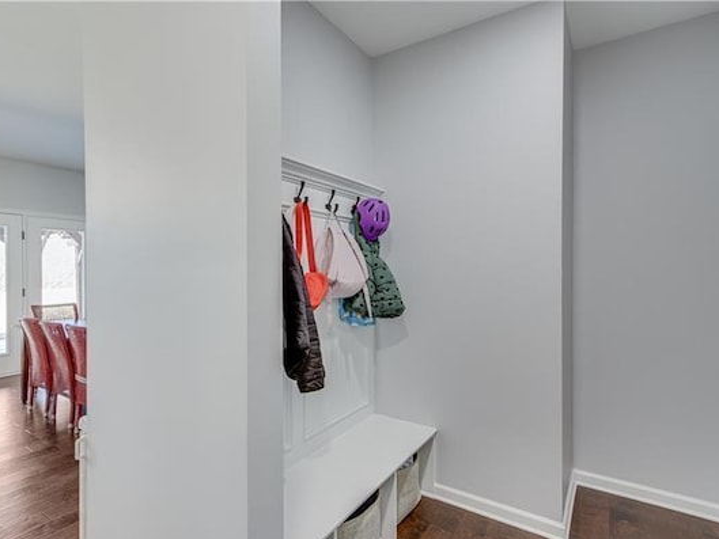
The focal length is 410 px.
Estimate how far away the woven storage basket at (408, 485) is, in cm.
217.2
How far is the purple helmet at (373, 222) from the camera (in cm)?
232.2
